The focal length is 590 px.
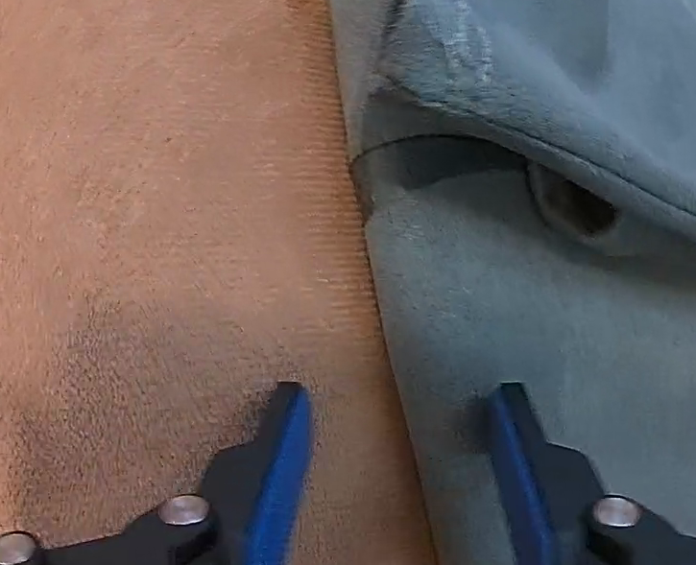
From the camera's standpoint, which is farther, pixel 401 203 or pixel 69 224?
pixel 401 203

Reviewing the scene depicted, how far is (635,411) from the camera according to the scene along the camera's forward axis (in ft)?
0.493

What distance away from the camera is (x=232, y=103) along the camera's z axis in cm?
12.1

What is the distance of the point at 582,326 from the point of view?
14.4 cm

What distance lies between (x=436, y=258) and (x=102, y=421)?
0.077 m

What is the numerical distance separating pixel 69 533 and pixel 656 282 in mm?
164

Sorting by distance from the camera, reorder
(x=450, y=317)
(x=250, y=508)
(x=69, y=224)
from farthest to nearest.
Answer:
(x=450, y=317)
(x=69, y=224)
(x=250, y=508)

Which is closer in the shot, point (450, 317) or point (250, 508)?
point (250, 508)

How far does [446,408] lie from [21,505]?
0.090 m

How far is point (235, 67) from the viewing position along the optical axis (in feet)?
0.400

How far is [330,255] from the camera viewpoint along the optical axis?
128 millimetres

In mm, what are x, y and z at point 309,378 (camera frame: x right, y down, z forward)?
(-8, 20, 122)

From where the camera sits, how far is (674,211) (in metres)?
0.131

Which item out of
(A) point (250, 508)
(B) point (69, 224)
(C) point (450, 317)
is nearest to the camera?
(A) point (250, 508)

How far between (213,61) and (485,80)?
58 millimetres

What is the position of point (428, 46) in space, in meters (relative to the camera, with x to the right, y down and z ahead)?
(0.014, -0.043, 0.101)

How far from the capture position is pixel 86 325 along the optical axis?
103 millimetres

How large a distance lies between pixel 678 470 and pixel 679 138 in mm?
104

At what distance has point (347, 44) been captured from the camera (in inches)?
5.06

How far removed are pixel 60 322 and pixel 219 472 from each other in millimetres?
41

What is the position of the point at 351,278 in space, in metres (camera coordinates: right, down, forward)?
(0.001, -0.001, 0.130)

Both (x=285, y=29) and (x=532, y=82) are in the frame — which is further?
(x=285, y=29)

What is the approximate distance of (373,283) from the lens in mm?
132
